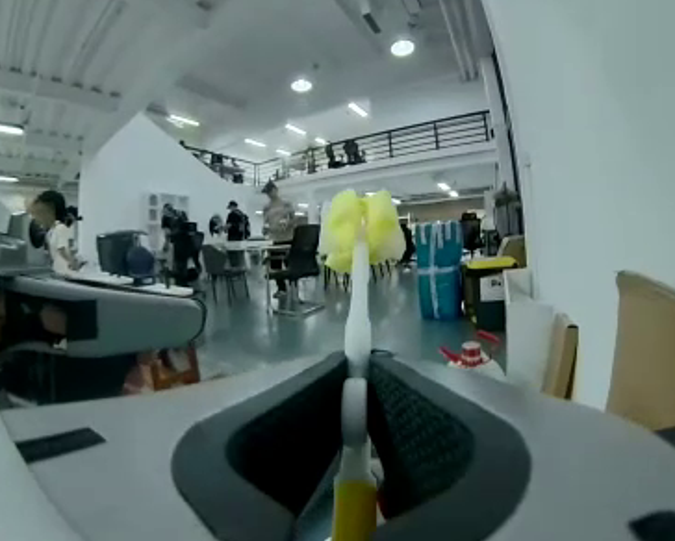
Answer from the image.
The surface at 479,54 lies at a distance from the surface at 273,336 of about 22.7 ft.
From where the picture was taken, the surface at 136,91 is about 7.4 ft away.
Seen from the camera, the surface at 273,336 lies at a depth of 8.7 ft.
Of the two, the surface at 607,258 and the surface at 440,234, the farther is the surface at 440,234.
The surface at 421,100 lies at roughly 19.8 ft from the camera.
In the real scene, the surface at 136,91 and the surface at 299,301 are separated by 10.3 ft, point to point.
Looking through the camera, the surface at 299,301 is about 12.1 ft away.
